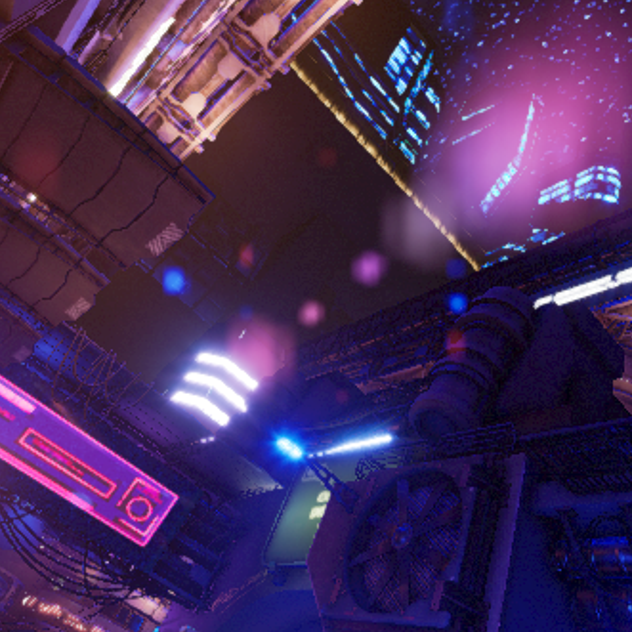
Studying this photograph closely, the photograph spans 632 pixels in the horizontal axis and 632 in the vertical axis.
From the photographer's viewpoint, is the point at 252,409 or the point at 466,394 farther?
the point at 252,409

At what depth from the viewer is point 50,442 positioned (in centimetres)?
2740

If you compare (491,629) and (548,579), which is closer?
(491,629)

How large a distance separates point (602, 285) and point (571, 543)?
3683 centimetres

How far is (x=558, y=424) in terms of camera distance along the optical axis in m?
21.5

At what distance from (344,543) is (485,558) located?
13.8 ft

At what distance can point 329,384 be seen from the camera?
40.3 meters

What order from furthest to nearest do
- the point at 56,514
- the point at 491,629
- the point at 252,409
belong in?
1. the point at 252,409
2. the point at 56,514
3. the point at 491,629

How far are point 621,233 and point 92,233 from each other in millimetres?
44705

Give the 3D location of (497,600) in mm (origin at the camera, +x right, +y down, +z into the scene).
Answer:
(3922, 6098, 13240)

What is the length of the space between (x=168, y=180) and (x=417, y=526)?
403 inches

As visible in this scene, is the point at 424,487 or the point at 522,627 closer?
the point at 522,627

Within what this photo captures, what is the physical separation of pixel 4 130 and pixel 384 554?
43.0 feet

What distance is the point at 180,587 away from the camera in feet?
101

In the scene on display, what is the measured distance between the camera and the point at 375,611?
1477 centimetres

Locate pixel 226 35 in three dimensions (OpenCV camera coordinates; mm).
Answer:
(-3262, -10328, 22196)

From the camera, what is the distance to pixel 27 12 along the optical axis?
908cm

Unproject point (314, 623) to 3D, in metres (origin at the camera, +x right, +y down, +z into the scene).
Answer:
(-0.03, 13.98, 28.41)

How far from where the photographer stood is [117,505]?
2865 centimetres

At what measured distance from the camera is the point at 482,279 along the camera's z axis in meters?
56.6

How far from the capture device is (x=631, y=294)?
43.4 meters

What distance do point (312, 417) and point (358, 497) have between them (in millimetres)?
19659

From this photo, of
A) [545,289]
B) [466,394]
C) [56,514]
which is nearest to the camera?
[466,394]
